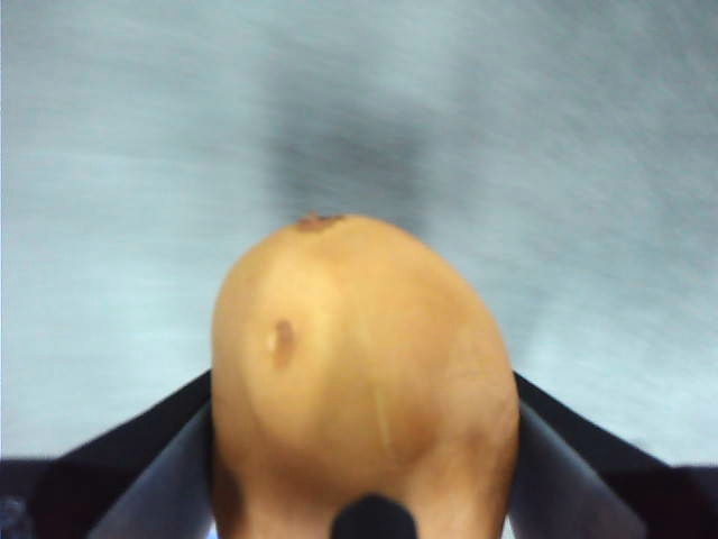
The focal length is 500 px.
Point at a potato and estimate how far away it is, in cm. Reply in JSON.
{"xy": [366, 382], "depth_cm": 7.3}
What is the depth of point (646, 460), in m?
0.083
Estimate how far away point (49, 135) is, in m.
0.149
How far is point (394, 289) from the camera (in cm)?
8.1
